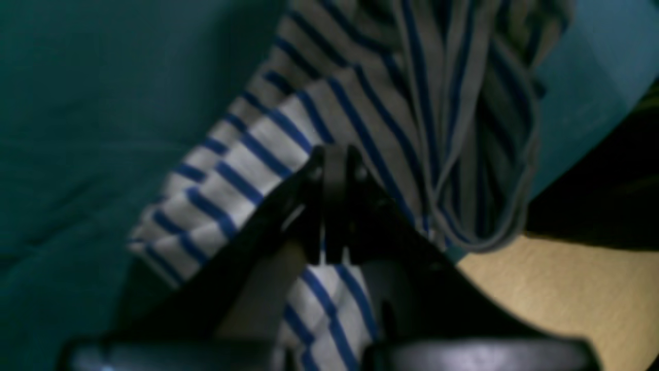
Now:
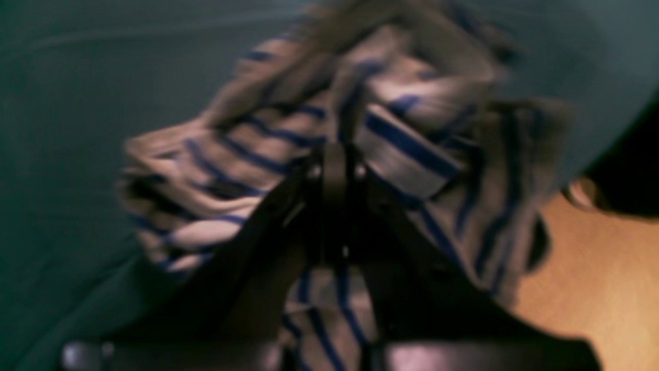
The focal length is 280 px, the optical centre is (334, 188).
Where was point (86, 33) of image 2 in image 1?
out of view
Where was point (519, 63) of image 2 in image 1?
[545, 96]
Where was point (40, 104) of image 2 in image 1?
out of view
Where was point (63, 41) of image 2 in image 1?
out of view
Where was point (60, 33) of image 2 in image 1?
out of view
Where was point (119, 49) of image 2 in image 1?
out of view
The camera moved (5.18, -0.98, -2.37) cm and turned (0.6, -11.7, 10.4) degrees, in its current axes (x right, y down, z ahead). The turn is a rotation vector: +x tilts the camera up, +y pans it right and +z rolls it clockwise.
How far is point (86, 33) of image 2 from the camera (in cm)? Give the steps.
Same point in image 1: out of view, so can't triangulate
Estimated depth ≈ 24.7 cm
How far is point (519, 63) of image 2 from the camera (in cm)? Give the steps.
Same point in image 1: (545, 96)
Lens distortion: small
With the camera's turn undone = (545, 96) rotated by (-0.6, 11.7, -10.4) degrees = (625, 32)
Disparity in x = 625 − 519 = 106 px
Pixels from centre = 625 − 334 = 291 px
Depth = (focal length × move right − pixels from centre × move ahead) ÷ disparity = (280 × 5.18 − 291 × (-2.37)) ÷ 106 = (1450.4 − (-689.67)) ÷ 106 = 2140.07 ÷ 106 = 20.2 cm
